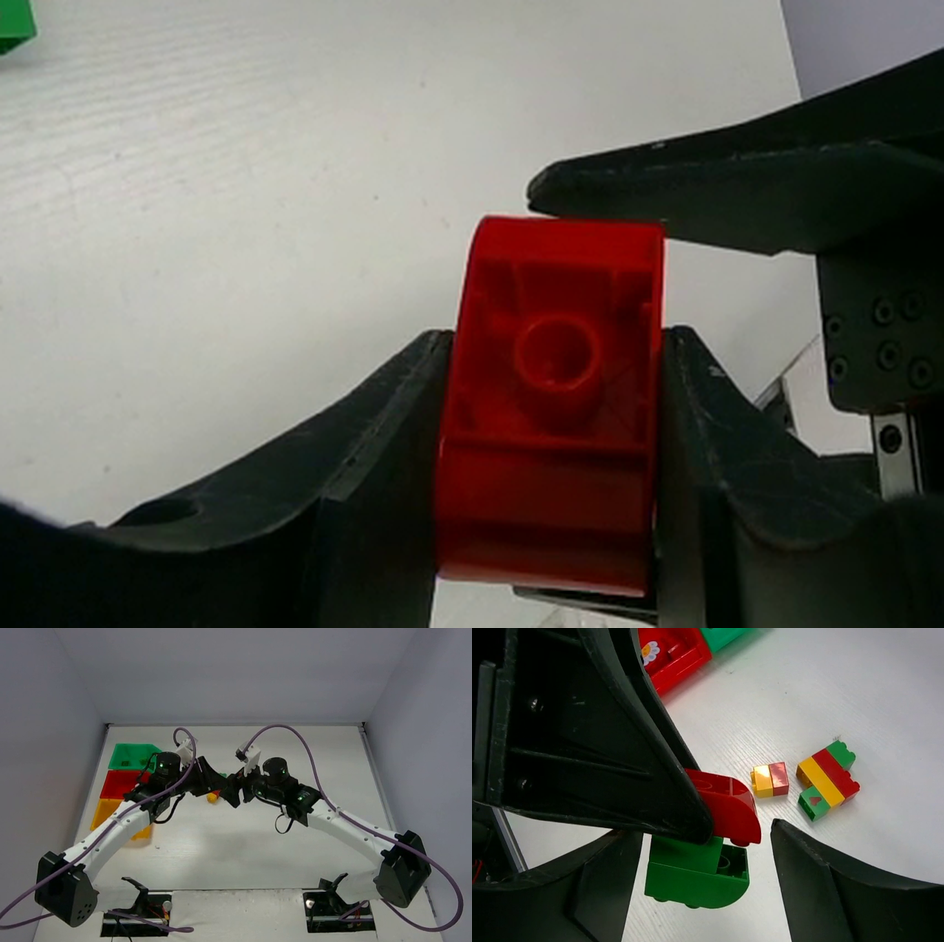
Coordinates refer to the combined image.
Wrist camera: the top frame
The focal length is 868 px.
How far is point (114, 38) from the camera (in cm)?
31.0
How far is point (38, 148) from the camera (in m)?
0.290
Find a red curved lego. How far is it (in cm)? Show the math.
Pixel: (549, 439)
Edge pixels: (541, 584), (559, 219)
Size in pixels = sqrt((559 - 541)^2 + (584 - 219)^2) = 365 px
Actual size ≈ 5.5 cm
Distance from the camera = focal length * actual size / size in pixels = 868 * 5.5 / 365 = 13.1 cm
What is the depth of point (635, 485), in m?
0.120
